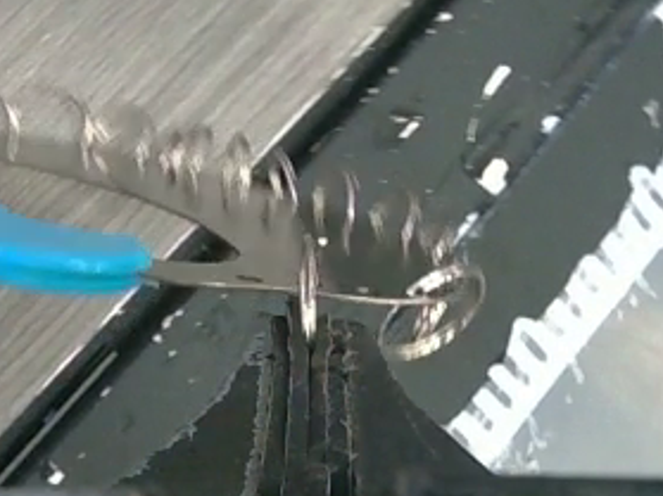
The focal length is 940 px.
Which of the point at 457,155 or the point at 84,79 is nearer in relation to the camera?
the point at 84,79

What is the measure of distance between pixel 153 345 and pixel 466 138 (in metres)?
0.13

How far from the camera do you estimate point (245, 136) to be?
29.6 centimetres

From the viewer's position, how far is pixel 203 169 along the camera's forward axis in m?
0.29

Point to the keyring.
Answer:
[177, 160]

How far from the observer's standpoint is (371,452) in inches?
3.43

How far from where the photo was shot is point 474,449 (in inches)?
13.30

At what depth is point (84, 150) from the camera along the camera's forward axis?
0.28 m

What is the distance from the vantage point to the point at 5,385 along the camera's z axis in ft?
0.91

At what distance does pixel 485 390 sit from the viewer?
336 mm

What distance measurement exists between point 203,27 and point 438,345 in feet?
0.44

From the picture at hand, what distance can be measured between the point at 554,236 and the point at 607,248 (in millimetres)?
24

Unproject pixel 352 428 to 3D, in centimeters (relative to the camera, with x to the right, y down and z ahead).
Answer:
(0.2, 1.8, 9.4)

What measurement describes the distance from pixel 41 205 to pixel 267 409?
195 millimetres

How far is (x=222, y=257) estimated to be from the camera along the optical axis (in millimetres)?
302

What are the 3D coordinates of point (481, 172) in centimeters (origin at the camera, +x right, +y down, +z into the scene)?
(5.3, -2.7, 32.8)

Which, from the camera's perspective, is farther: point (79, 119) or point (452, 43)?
point (452, 43)

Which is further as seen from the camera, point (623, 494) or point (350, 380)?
point (350, 380)
